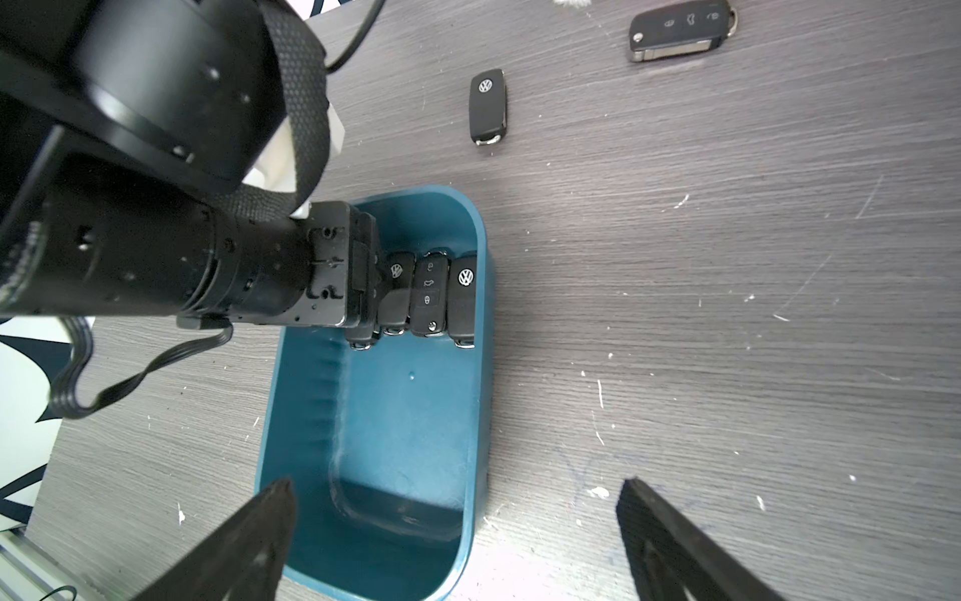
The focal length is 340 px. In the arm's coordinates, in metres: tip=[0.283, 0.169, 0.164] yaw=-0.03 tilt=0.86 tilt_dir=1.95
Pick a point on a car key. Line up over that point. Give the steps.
Car key: at (685, 28)
Going straight down, the gripper lands at: (563, 448)
Gap right in the image ≈ 0.112 m
Gap up in the image ≈ 0.276 m
Image right, in the arm's axes = (cos(yaw), sin(yaw)) = (cos(-0.03), sin(-0.03)) = (1.000, -0.030)
Image up, in the arm's axes = (-sin(yaw), cos(yaw)) = (0.030, 1.000)
Move = gap right × image right + gap up × image up = 0.112 × (1.000, -0.030) + 0.276 × (0.030, 1.000) = (0.120, 0.273) m
Goal = tip + move = (0.283, 0.169) + (0.120, 0.273) = (0.403, 0.442) m
Distance to move = √(0.120² + 0.273²) = 0.298 m
Lined up to begin with (within 0.02 m)? 0.298 ≥ 0.02, so no
